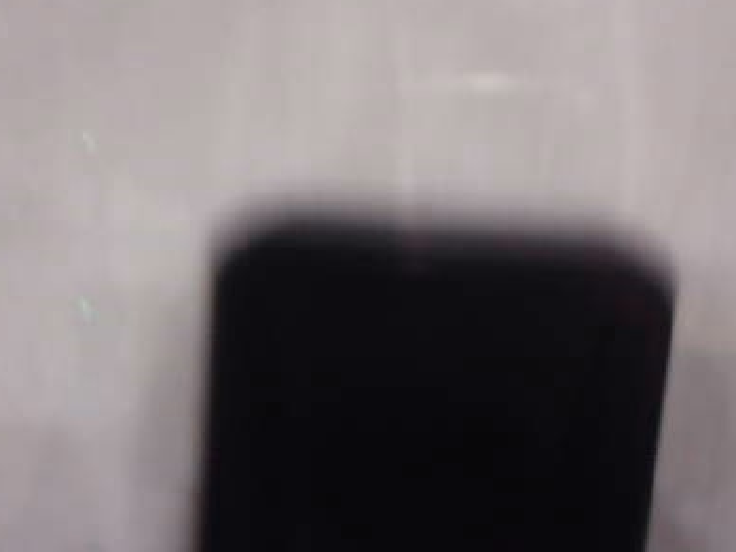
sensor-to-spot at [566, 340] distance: 12.3 cm
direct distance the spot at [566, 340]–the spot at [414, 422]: 2.5 cm
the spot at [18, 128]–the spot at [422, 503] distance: 8.3 cm
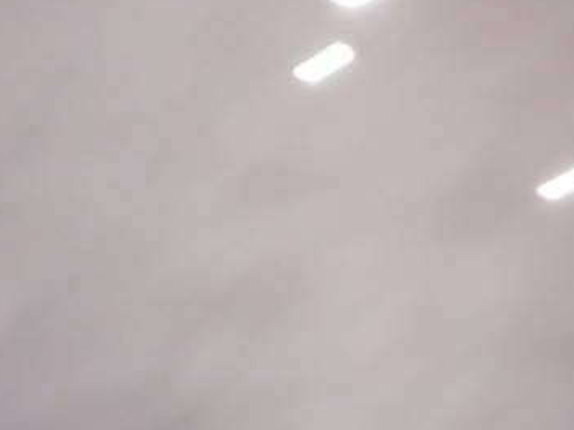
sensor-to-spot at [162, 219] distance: 39.4 cm
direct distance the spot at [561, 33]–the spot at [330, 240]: 16.6 cm
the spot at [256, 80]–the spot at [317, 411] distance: 18.0 cm
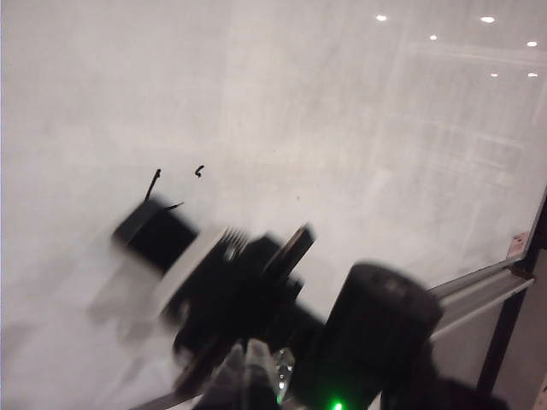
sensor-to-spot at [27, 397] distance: 33.5 cm
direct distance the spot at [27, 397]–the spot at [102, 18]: 31.8 cm
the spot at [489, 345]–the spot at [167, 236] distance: 121.3 cm
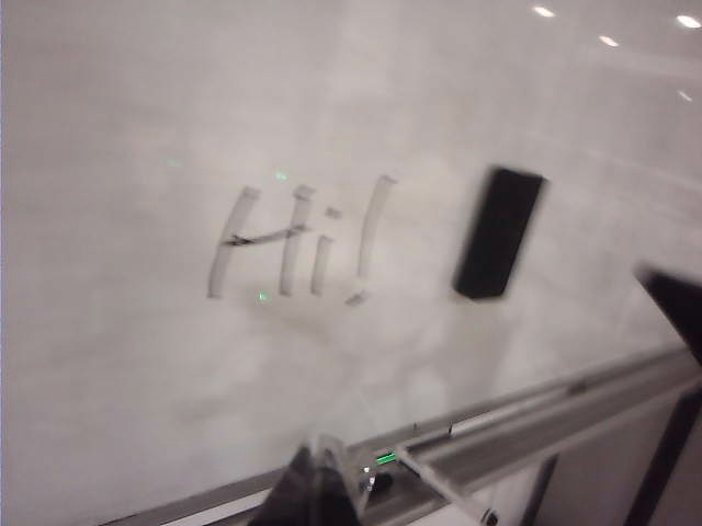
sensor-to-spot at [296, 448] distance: 45.3 cm
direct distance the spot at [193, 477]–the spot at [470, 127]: 35.9 cm
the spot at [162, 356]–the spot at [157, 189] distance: 11.9 cm
